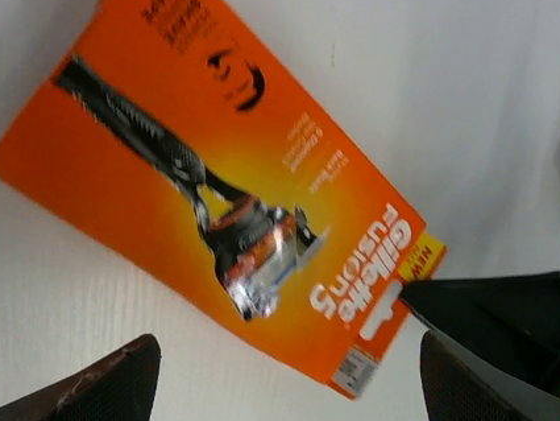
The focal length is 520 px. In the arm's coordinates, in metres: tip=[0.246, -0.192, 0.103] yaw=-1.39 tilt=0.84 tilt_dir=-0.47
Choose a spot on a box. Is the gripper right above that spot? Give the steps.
Box: at (171, 140)
Where the gripper would land: (182, 287)
Offset right in the image ≈ -0.002 m
Offset up in the image ≈ 0.057 m
Image right, in the arm's axes = (cos(yaw), sin(yaw)) = (cos(-1.39), sin(-1.39)) = (0.180, -0.984)
Image up, in the arm's axes = (-sin(yaw), cos(yaw)) = (0.984, 0.180)
Move = offset right × image right + offset up × image up = -0.002 × (0.180, -0.984) + 0.057 × (0.984, 0.180) = (0.056, 0.012) m
New position = tip + move = (0.246, -0.192) + (0.056, 0.012) = (0.302, -0.180) m
Distance to move = √(0.056² + 0.012²) = 0.057 m
Lined up (within 0.02 m)? 0.057 ≥ 0.02, so no
